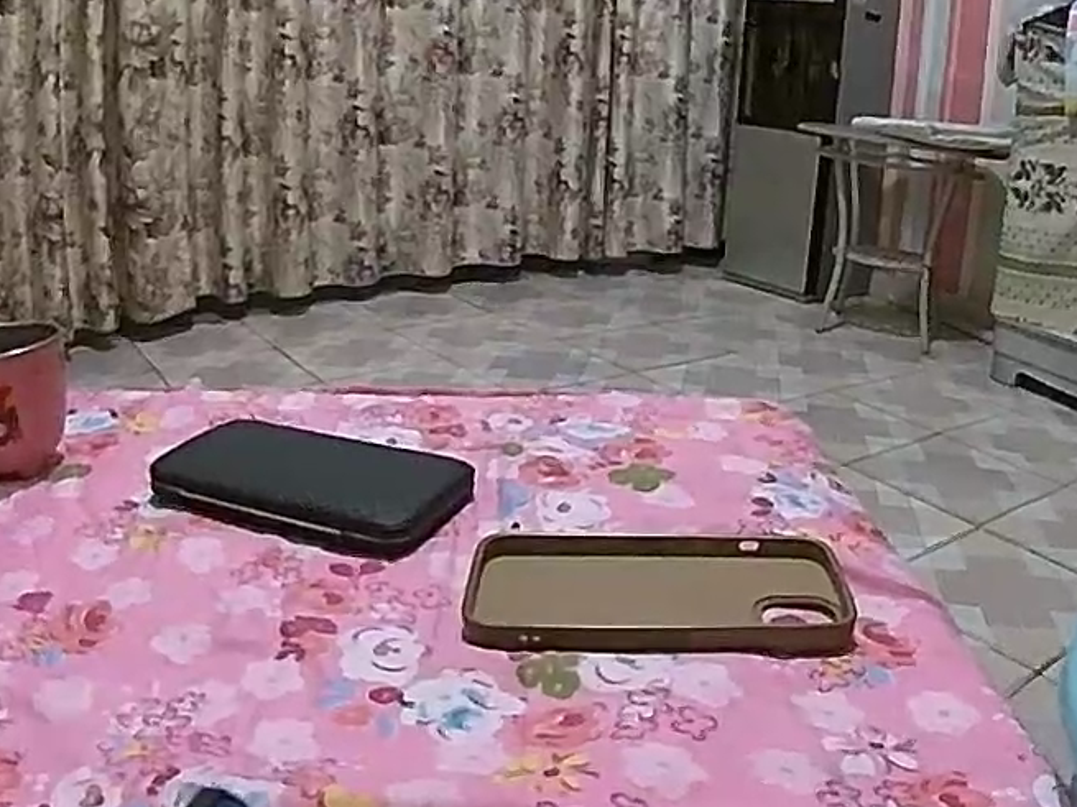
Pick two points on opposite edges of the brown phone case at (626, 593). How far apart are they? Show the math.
Actual span ≈ 15.4 cm
Edges: (468, 590), (852, 598)
Span in pixels = sqrt((852 - 468)^2 + (598 - 590)^2) = 384 px
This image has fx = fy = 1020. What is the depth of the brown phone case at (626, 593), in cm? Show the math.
Distance = focal length * actual span / span in pixels = 1020 * 15.4 / 384 = 40.9 cm
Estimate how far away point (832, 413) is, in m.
2.037
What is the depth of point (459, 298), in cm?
271.8
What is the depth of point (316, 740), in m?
0.302
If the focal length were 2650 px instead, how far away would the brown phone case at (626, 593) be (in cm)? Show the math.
Distance = focal length * actual span / span in pixels = 2650 * 15.4 / 384 = 106.3 cm
